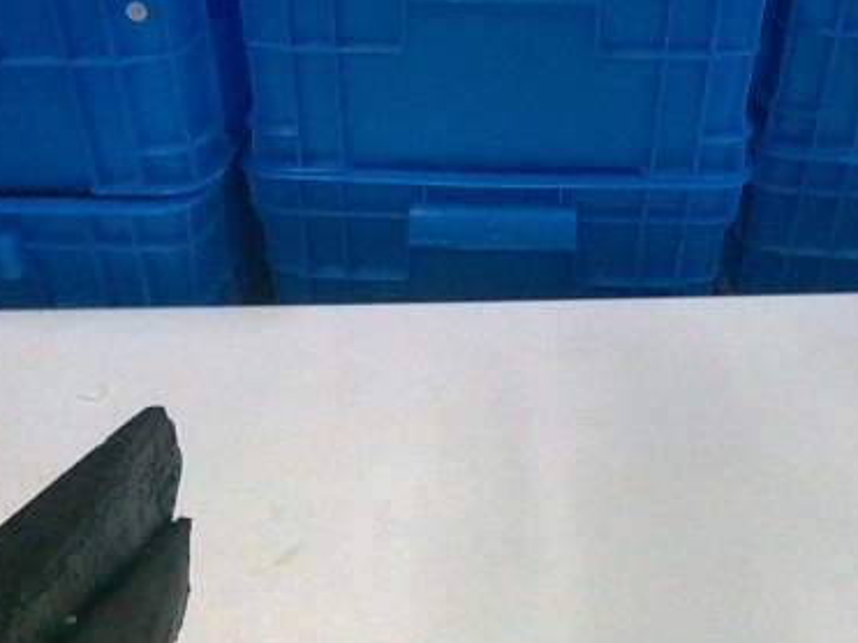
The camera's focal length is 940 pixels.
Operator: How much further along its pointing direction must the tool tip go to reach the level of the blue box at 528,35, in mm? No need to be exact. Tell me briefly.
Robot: That'd be 418 millimeters.
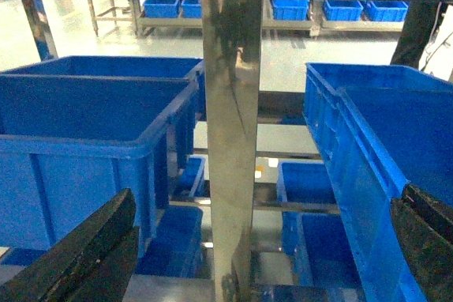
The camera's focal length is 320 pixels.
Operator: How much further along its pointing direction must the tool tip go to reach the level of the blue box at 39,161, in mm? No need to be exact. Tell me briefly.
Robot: That'd be 226 millimeters.
